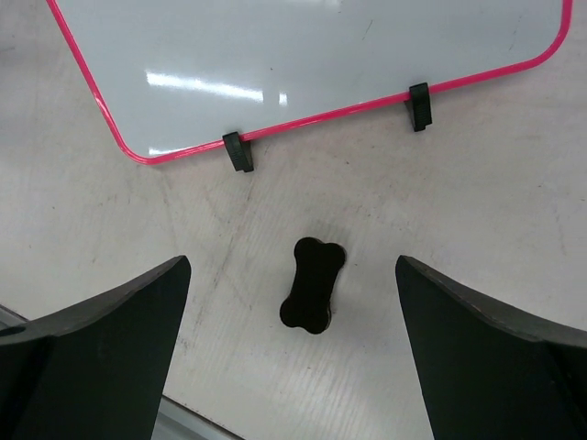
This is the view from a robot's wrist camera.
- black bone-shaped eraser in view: yes
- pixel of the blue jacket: blue jacket not visible
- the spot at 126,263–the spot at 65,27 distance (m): 0.19
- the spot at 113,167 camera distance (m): 0.35
